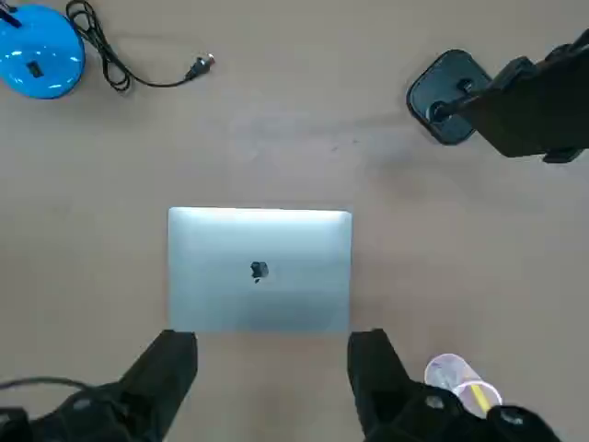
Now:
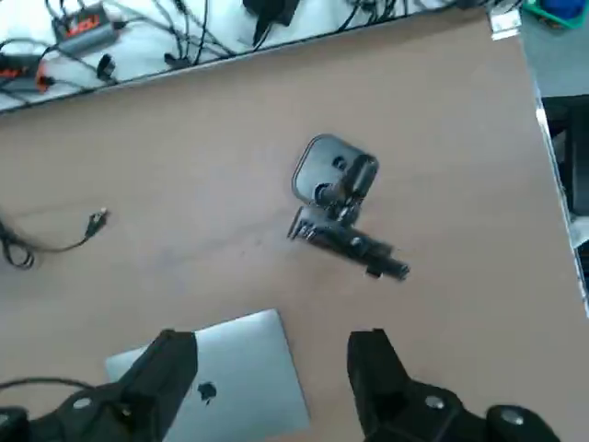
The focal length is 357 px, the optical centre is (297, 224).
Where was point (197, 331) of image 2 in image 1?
[267, 212]
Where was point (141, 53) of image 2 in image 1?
out of view
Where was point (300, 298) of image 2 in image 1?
[376, 211]
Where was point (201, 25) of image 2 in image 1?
out of view
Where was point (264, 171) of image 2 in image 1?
[384, 71]
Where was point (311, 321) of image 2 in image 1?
[379, 236]
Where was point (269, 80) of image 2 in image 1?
out of view
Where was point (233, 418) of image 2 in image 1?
[275, 303]
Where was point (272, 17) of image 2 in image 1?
out of view
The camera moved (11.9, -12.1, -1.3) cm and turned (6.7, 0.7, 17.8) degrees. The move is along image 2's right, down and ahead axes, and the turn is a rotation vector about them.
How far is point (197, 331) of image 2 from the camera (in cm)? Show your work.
Match in image 1: (267, 212)
Lens distortion: small
Without the rotation = (267, 212) rotated by (-6.7, -0.7, -17.8) degrees = (267, 264)
Parallax in x = 267 - 197 = 70 px
Pixels from centre = 267 - 297 = -30 px
Depth = (focal length * move right - pixels from centre * move ahead) / parallax = (357 * 11.9 - (-30) * (-1.3)) / 70 = (4248.3 - 39) / 70 = 4209.3 / 70 = 60.1 cm
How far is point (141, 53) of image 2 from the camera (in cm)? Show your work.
Match in image 1: out of view, so can't triangulate
Depth ~ 61.4 cm
